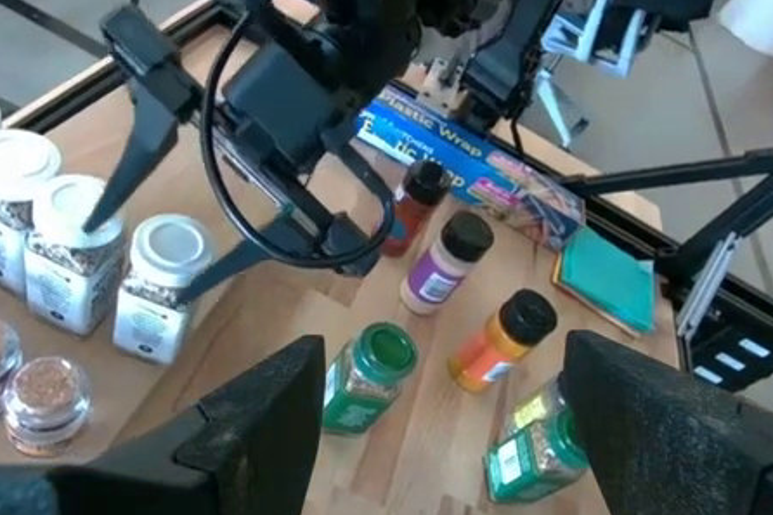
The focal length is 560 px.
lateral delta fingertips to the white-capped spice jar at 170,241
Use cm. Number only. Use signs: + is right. -13.5
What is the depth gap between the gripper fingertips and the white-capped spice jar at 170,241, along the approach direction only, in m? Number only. 0.207
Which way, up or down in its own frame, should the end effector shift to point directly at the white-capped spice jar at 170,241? down
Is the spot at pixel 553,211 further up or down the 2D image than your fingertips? up
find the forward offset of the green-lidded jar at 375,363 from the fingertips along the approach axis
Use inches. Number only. 9.3
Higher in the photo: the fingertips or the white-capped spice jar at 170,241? the white-capped spice jar at 170,241
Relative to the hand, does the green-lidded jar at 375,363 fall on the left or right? left
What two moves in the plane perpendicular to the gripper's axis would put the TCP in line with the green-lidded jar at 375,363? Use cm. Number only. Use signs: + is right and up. -2.0, -14.1
